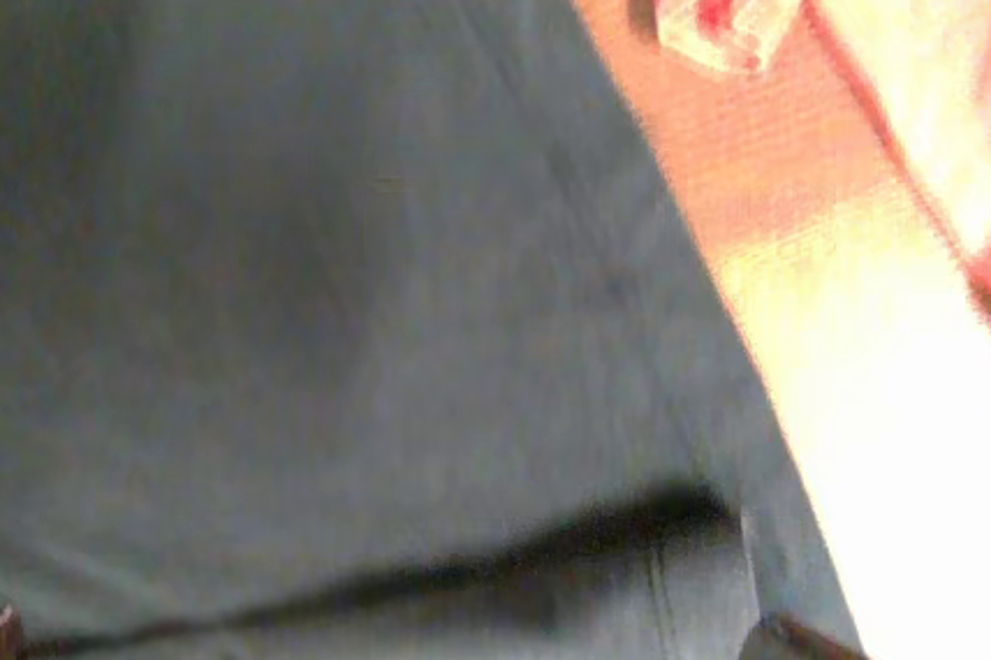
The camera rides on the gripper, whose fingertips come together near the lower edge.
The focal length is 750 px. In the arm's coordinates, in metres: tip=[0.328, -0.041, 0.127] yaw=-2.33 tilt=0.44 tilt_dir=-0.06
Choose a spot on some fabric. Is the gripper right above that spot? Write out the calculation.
Fabric: pixel (188, 311)
Going straight down, the gripper lands at: (519, 453)
Error right in the picture ≈ -0.109 m
Error up in the picture ≈ 0.041 m
Picture right, in the arm's axes = (cos(yaw), sin(yaw)) = (cos(-2.33), sin(-2.33)) = (-0.688, -0.725)
Picture up, in the arm's axes = (-sin(yaw), cos(yaw)) = (0.725, -0.688)
Move = error right × picture right + error up × picture up = -0.109 × (-0.688, -0.725) + 0.041 × (0.725, -0.688) = (0.105, 0.051) m
Target = tip + move = (0.328, -0.041) + (0.105, 0.051) = (0.433, 0.010) m
Length of the move = √(0.105² + 0.051²) = 0.117 m
Lined up (within 0.02 m)? 0.117 ≥ 0.02, so no
